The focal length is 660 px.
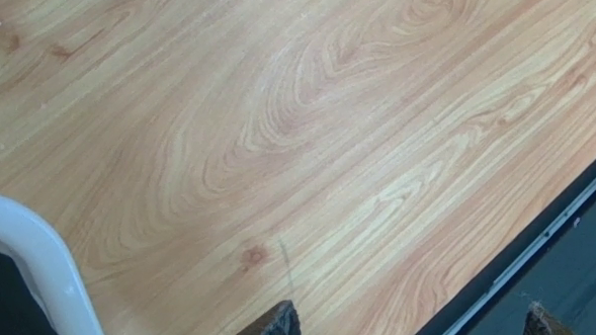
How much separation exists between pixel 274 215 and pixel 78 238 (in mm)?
102

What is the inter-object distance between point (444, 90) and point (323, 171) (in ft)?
0.311

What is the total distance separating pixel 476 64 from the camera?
418mm

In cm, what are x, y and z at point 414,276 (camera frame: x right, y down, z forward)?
(7.6, 7.1, 42.0)

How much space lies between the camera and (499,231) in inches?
17.25

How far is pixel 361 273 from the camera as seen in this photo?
0.406m

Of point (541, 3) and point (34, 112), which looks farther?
point (541, 3)

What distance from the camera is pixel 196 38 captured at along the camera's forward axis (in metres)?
0.361

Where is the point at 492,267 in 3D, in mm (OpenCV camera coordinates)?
(135, 69, 440)

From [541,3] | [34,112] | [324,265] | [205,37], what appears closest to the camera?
[34,112]

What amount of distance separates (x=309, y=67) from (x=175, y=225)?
11.4cm

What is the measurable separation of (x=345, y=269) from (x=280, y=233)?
0.160ft

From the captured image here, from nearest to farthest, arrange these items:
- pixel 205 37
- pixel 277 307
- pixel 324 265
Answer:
pixel 277 307 → pixel 205 37 → pixel 324 265

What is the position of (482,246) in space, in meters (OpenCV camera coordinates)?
(0.126, 0.054, 0.435)

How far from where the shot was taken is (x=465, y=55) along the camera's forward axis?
415 mm

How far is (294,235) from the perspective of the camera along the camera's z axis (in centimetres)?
38.9

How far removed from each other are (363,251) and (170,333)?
12.2cm

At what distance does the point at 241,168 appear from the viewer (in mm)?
375

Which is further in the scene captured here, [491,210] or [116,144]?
[491,210]

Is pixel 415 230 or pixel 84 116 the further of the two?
pixel 415 230

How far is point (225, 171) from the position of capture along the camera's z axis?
0.373m

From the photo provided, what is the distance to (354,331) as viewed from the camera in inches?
16.09

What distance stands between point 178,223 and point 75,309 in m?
0.121
